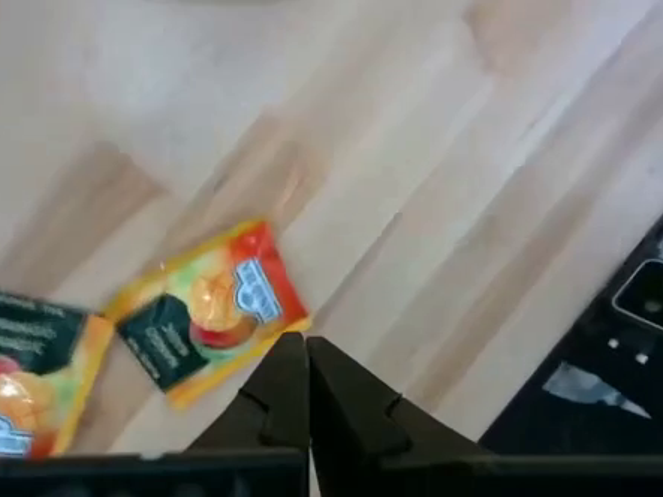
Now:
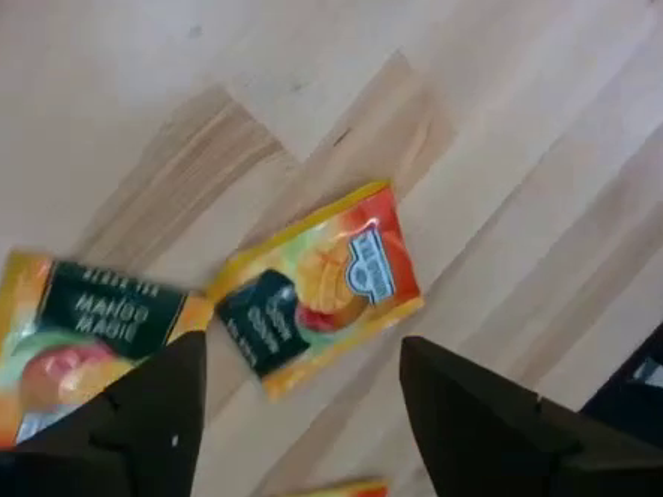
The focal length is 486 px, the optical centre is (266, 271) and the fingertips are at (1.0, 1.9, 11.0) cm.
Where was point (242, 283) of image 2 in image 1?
[139, 305]
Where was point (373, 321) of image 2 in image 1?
[265, 339]
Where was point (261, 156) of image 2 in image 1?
[149, 198]
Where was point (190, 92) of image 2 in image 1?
[83, 146]
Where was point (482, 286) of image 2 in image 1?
[371, 310]
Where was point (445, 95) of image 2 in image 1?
[313, 145]
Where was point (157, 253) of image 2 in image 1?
[61, 279]
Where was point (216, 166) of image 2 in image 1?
[109, 207]
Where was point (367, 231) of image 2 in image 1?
[248, 260]
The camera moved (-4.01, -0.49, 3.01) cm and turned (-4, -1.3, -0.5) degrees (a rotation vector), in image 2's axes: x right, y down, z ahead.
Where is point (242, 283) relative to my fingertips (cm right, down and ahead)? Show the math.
In image 1: (139, 305)
Lens distortion: small
Corrected for the turn = (139, 305) rotated by (4, 1.3, 0.5) degrees = (151, 270)
Shift in x = 151 − 242 = -91 px
Pixels from centre = 151 − 266 = -115 px
Depth = (focal length × move right − pixels from centre × move ahead) / shift = (486 × (-4.01) − (-115) × 3.01) / (-91) = (-1948.86 − (-346.15)) / (-91) = -1602.71 / (-91) = 17.6 cm
Right of the camera = (x − centre x) × depth / focal length = (242 − 266) × 17.6 / 486 = -0.9 cm
Down from the camera = (y − centre y) × depth / focal length = (283 − 271) × 17.6 / 486 = 0.4 cm
From the fingertips = (right, down, depth) − fingertips = (-0.9, 0.4, 17.6) − (1.0, 1.9, 11.0) = (-1.9, -1.5, 6.6) cm
Between the fingers? no
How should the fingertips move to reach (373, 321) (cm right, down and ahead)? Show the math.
In image 1: (265, 339)
Lens distortion: small
Corrected for the turn = (265, 339) rotated by (4, 1.3, 0.5) degrees = (276, 305)
Shift in x = 276 − 373 = -97 px
Pixels from centre = 276 − 266 = 10 px
Depth = (focal length × move right − pixels from centre × move ahead) / shift = (486 × (-4.01) − 10 × 3.01) / (-97) = (-1948.86 − 30.1) / (-97) = -1978.96 / (-97) = 20.4 cm
Right of the camera = (x − centre x) × depth / focal length = (373 − 266) × 20.4 / 486 = 4.5 cm
Down from the camera = (y − centre y) × depth / focal length = (321 − 271) × 20.4 / 486 = 2.1 cm
From the fingertips = (right, down, depth) − fingertips = (4.5, 2.1, 20.4) − (1.0, 1.9, 11.0) = (3.5, 0.2, 9.4) cm
Between the fingers? no
